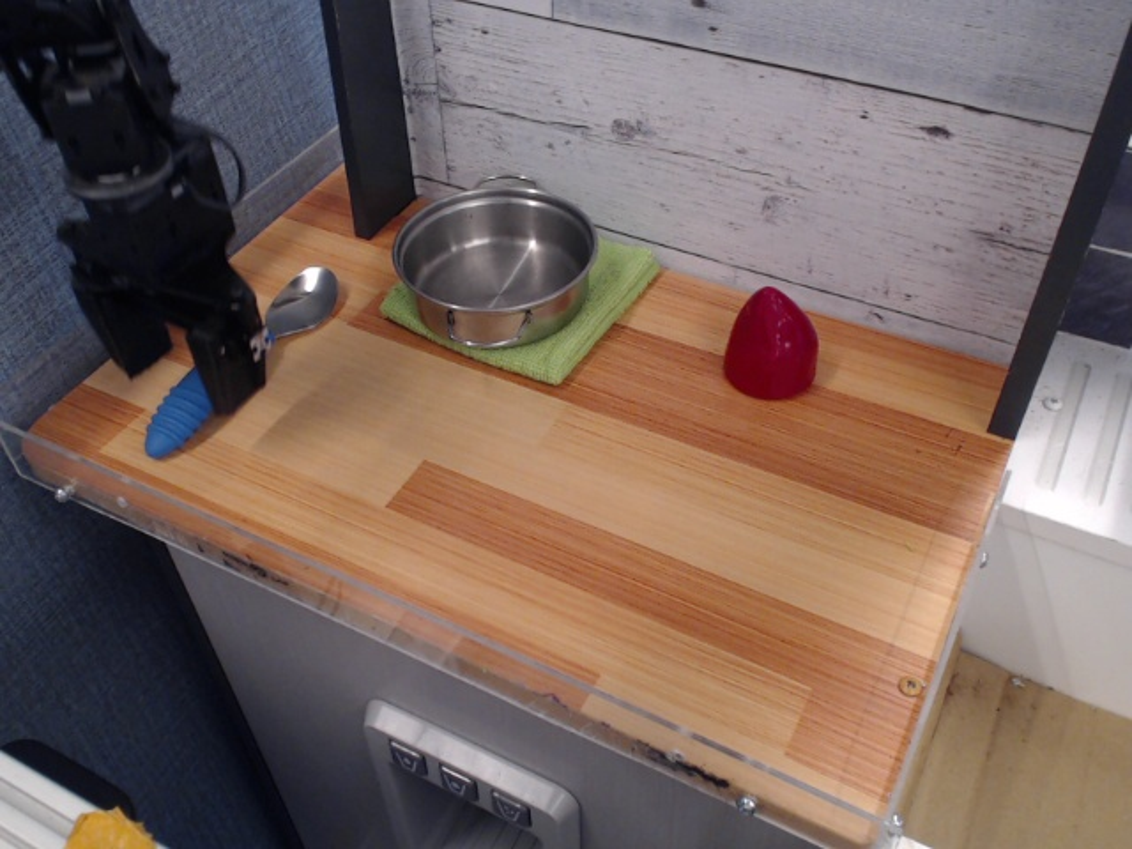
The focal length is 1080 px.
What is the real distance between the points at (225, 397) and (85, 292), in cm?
7.2
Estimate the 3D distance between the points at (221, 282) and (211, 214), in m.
0.032
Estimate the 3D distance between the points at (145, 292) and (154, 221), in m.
0.048
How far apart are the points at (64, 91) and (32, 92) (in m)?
0.017
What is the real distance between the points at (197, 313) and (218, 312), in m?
0.016
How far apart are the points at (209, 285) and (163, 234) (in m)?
0.025
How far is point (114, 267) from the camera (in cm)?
42.7
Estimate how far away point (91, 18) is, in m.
0.336
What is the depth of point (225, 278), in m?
0.422
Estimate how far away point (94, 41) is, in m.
0.350
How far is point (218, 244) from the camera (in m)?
0.437
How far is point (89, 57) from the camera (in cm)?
38.5
